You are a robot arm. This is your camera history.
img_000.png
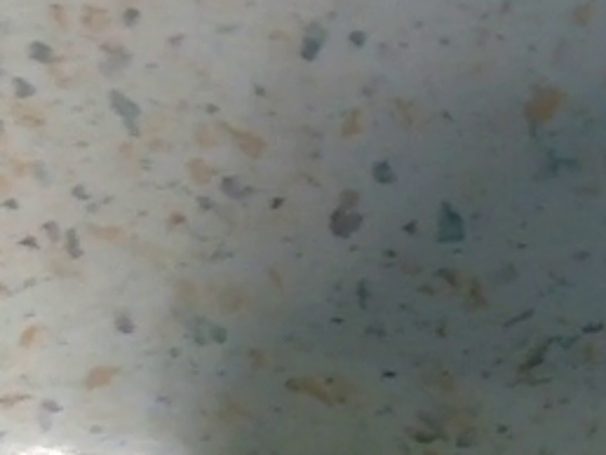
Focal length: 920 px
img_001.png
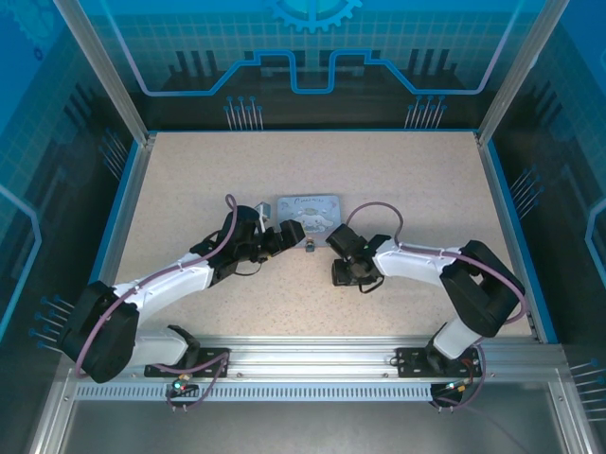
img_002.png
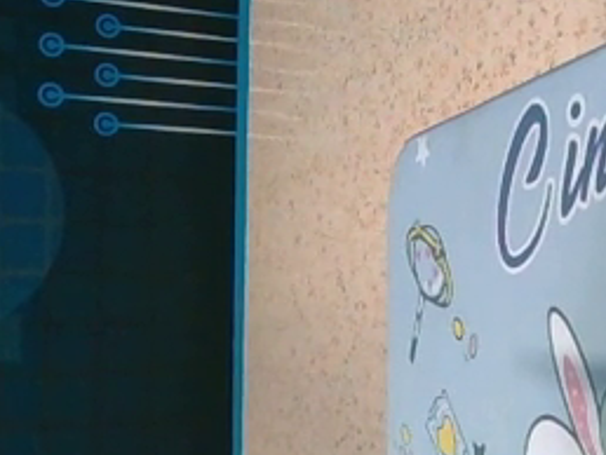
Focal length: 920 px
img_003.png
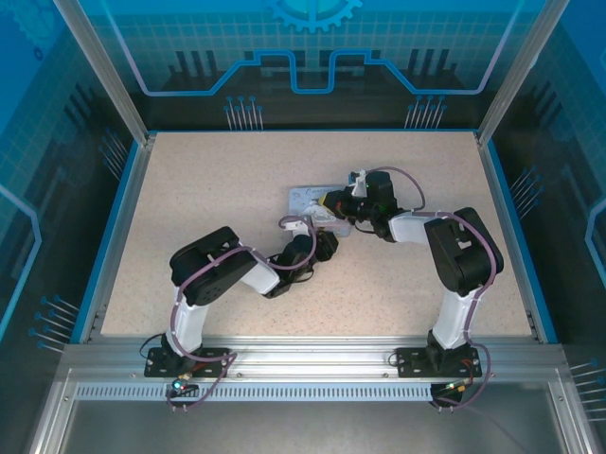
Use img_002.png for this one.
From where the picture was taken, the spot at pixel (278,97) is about 586 millimeters away.
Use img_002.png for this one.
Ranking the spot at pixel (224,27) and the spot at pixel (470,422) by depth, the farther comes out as the spot at pixel (224,27).
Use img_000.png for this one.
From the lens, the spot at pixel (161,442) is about 97 millimeters away.
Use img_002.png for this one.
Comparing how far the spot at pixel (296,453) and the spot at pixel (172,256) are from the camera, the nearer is the spot at pixel (296,453).
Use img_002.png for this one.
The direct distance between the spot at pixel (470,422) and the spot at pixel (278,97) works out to 460 millimeters.
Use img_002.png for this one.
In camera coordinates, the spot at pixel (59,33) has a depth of 713 millimeters.
